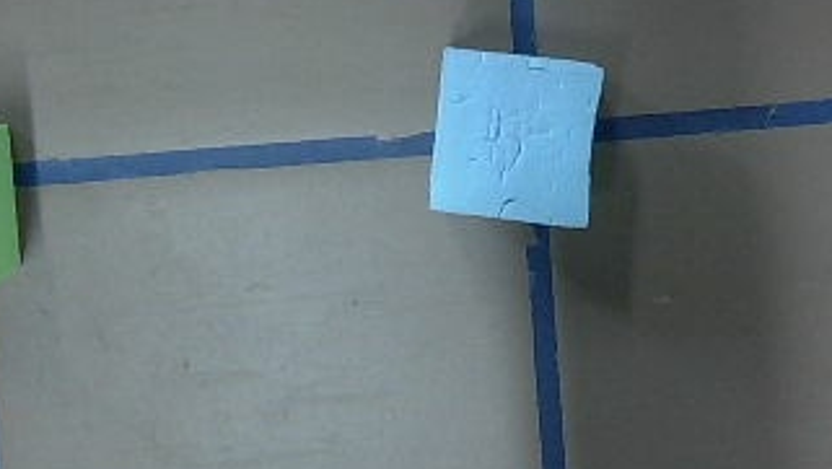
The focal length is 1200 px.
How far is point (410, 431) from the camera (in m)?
0.525
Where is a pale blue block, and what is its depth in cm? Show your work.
Pixel: (514, 115)
Edge pixels: (506, 218), (524, 55)
Span in pixels = sqrt((524 - 506)**2 + (218 - 55)**2) = 164 px
Real span ~ 6.2 cm
Depth = focal length * real span / span in pixels = 1200 * 6.2 / 164 = 45.4 cm
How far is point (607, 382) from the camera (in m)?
0.522
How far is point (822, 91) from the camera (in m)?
0.511
